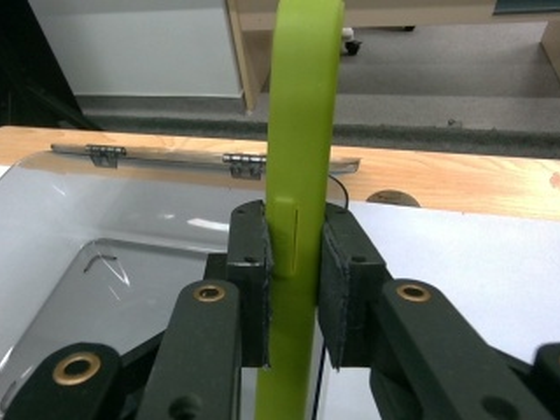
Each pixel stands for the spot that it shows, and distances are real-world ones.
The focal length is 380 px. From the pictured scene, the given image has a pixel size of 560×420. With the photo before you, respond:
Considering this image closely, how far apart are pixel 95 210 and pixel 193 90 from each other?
131.2cm

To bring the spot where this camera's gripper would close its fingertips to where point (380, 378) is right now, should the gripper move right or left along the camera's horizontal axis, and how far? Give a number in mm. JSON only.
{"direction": "right", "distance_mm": 18}

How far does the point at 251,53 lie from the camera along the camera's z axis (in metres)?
1.461

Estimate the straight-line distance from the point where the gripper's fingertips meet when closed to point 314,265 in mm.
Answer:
22

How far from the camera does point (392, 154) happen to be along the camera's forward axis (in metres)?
0.403

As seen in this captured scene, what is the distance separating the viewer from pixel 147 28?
135.7 centimetres

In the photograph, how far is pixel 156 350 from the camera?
6.8 centimetres

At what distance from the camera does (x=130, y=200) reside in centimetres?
35.9

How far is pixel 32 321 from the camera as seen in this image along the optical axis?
27.9cm

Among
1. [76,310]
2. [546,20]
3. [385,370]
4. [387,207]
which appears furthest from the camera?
[546,20]

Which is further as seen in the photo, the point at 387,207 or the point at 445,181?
the point at 445,181

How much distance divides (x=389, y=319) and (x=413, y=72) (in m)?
1.775

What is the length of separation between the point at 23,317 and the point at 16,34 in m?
1.354

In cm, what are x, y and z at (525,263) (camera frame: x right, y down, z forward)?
(17.4, 3.8, 28.0)

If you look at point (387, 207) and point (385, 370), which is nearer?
point (385, 370)

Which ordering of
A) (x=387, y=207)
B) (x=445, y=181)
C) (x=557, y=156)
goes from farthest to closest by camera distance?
(x=557, y=156)
(x=445, y=181)
(x=387, y=207)

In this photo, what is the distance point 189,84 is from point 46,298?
1363mm

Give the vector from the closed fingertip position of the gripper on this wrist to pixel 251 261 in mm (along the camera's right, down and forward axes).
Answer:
(-7, 4, -37)

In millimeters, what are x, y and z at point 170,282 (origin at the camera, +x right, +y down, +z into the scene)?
(-86, 57, 294)

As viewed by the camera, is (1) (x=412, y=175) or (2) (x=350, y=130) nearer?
(1) (x=412, y=175)

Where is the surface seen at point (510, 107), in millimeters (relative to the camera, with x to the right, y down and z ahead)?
(833, -373, 1431)

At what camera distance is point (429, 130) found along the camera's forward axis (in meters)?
1.383

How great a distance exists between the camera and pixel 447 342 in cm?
5.8

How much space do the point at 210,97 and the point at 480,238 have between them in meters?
1.402

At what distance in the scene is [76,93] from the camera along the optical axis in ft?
5.413

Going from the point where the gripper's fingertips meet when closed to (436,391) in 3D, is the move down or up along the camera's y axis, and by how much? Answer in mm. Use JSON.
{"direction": "down", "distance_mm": 17}

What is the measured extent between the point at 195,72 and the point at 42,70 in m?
0.549
